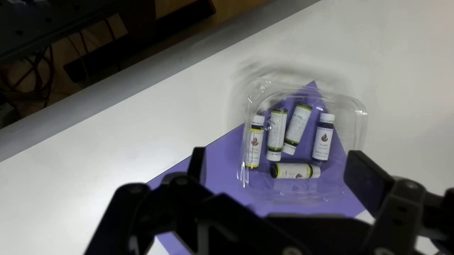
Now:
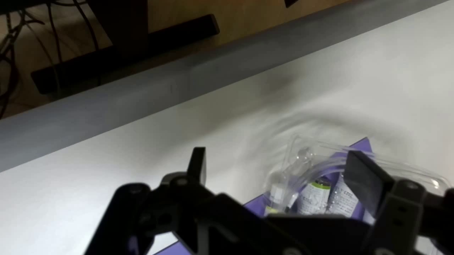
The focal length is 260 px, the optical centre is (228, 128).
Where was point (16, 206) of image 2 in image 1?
[104, 133]
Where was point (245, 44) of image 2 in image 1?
[223, 26]
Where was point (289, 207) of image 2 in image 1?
[261, 126]
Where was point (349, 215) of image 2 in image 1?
[302, 130]
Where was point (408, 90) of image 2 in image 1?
[342, 45]
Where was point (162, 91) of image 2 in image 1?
[176, 62]
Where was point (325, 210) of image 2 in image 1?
[285, 128]
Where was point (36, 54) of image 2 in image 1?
[65, 49]
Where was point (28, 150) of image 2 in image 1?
[107, 101]
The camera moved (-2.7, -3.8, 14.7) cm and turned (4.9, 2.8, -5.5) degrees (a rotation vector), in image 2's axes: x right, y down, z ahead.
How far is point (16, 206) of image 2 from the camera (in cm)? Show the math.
Match in image 1: (104, 133)
Lens distortion: small
Corrected for the turn = (104, 133) rotated by (-4.9, -2.8, 5.5) degrees = (87, 143)
Shift in x = 87 - 16 = 71 px
Pixels from centre = 87 - 228 = -141 px
Depth = (focal length × move right - pixels from centre × move ahead) / shift = (260 × (-2.7) - (-141) × 14.7) / 71 = (-702 - (-2072.7)) / 71 = 1370.7 / 71 = 19.3 cm
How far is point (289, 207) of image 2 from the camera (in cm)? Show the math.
Match in image 1: (261, 126)
Lens distortion: small
Corrected for the turn = (261, 126) rotated by (-4.9, -2.8, 5.5) degrees = (247, 151)
Shift in y = 151 - 207 = -56 px
Pixels from centre = 151 - 128 = 23 px
Depth = (focal length × move down - pixels from centre × move ahead) / shift = (260 × (-3.8) - 23 × 14.7) / (-56) = (-988 - 338.1) / (-56) = -1326.1 / (-56) = 23.7 cm
